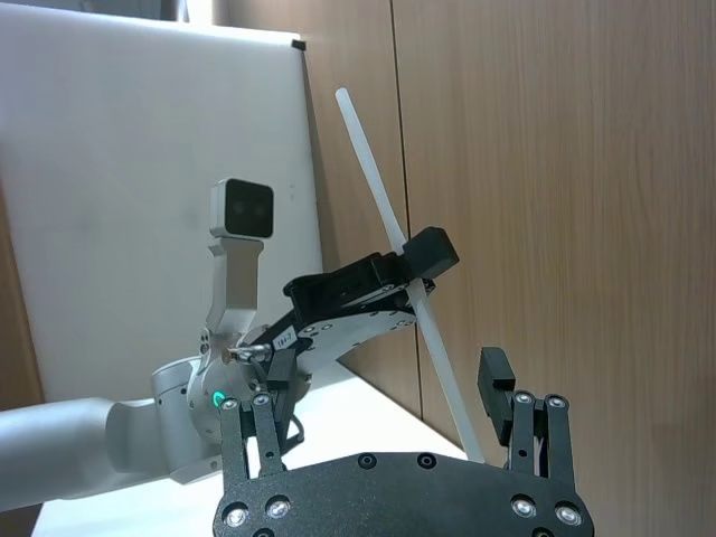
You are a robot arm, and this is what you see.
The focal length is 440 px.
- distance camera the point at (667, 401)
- 0.330 metres.
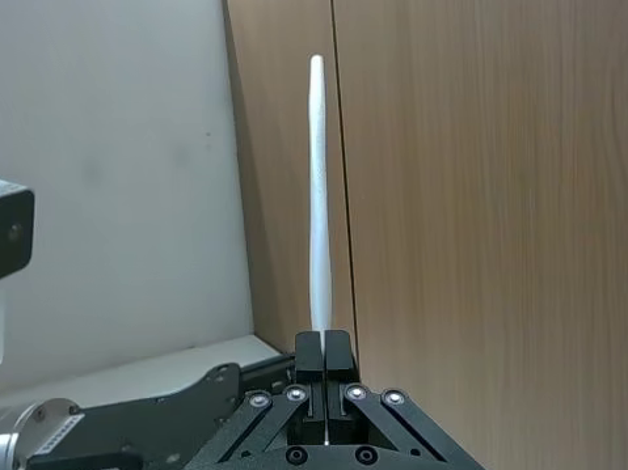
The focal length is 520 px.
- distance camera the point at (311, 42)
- 0.658 metres.
